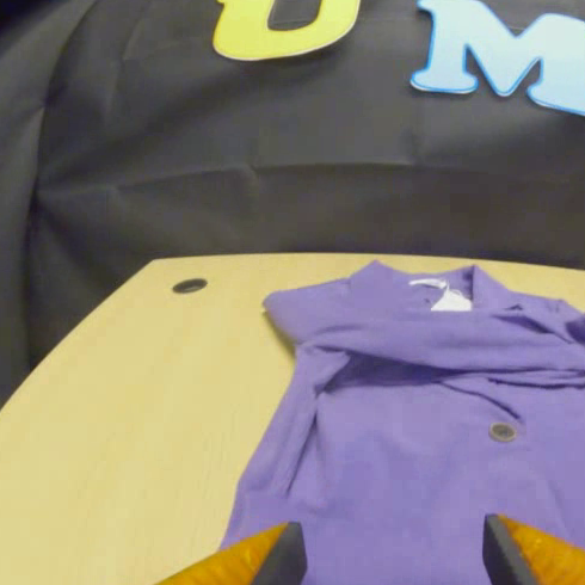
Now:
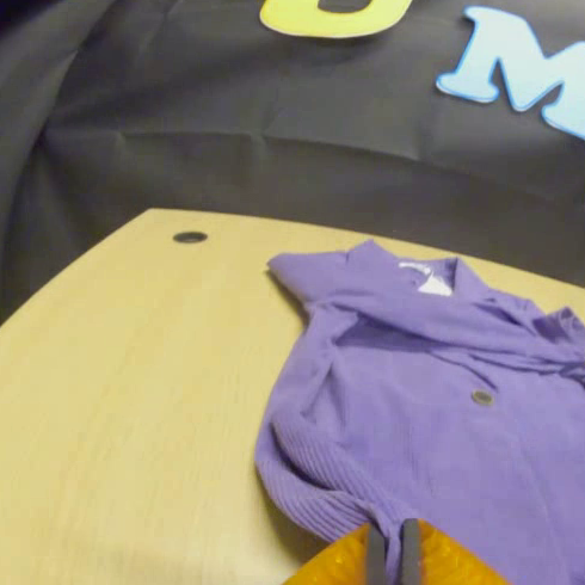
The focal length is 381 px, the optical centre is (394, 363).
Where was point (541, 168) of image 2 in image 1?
[543, 153]
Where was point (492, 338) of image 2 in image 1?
[514, 355]
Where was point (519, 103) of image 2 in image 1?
[502, 88]
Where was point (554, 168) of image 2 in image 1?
[557, 151]
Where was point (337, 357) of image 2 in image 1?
[322, 408]
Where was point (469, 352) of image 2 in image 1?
[488, 376]
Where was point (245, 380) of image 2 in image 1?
[235, 438]
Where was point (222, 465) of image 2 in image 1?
[207, 536]
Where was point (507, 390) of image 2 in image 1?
[536, 416]
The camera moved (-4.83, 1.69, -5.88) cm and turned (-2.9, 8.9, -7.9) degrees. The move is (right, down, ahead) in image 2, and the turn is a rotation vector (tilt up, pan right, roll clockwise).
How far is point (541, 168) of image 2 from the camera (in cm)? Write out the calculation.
Match in image 1: (543, 153)
Lens distortion: too large to triangulate
Depth: about 65.1 cm
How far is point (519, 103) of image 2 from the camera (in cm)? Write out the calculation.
Match in image 1: (502, 88)
Lens distortion: too large to triangulate
Depth: about 53.8 cm
